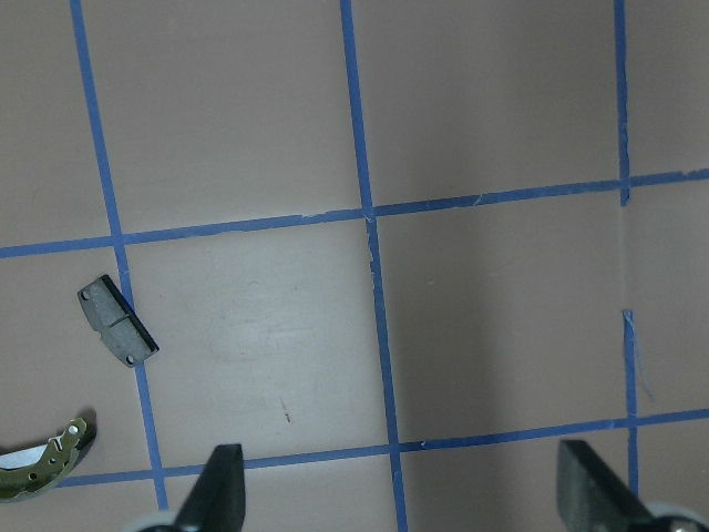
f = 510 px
Q: Would you say the point at (109, 146) lies more than 26 cm from where the camera is?
A: yes
Q: Could you estimate how far the point at (83, 236) is from the camera?
A: 48.7 cm
Q: Checking: how far is the point at (211, 399) from my camera right now?
A: 51.1 cm
Q: In the actual world, the point at (496, 43) is how far from the point at (211, 399)?
A: 43.3 cm
Q: What depth would a depth sensor at the camera report for the point at (567, 49)?
A: 46.5 cm
